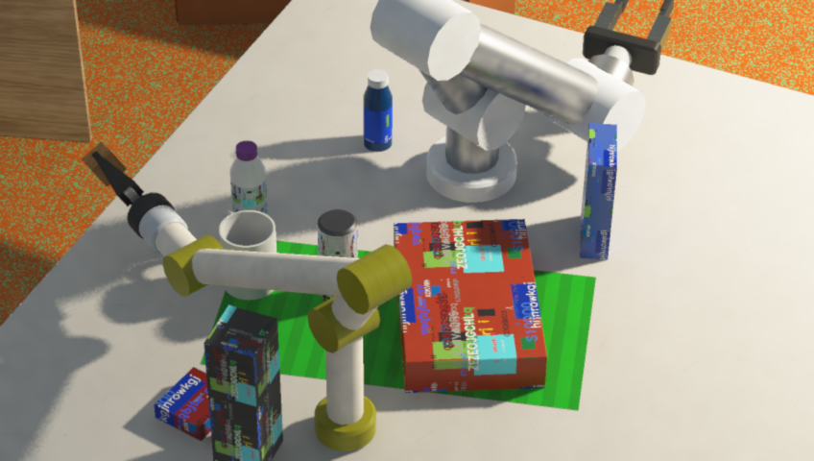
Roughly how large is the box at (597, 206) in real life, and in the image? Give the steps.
Physical span: about 19.0 cm
Edges: (593, 258), (605, 124)
Apparent span = sqrt((605 - 593)^2 + (258 - 124)^2) = 135 px
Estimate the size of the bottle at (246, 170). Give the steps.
Physical span: about 10.1 cm
Edges: (245, 140), (249, 209)
Apparent span = sqrt((249 - 245)^2 + (209 - 140)^2) = 69 px
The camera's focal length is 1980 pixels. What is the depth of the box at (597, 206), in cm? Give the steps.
Distance = focal length * physical span / apparent span = 1980 * 19.0 / 135 = 278.7 cm
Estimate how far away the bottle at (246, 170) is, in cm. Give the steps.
Distance = focal length * physical span / apparent span = 1980 * 10.1 / 69 = 289.8 cm
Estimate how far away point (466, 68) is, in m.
2.676
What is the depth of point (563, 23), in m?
4.258
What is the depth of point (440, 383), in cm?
256.9
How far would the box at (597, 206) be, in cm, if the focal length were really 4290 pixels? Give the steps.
Distance = focal length * physical span / apparent span = 4290 * 19.0 / 135 = 603.8 cm
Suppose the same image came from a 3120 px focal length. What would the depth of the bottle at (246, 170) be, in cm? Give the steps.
Distance = focal length * physical span / apparent span = 3120 * 10.1 / 69 = 456.7 cm
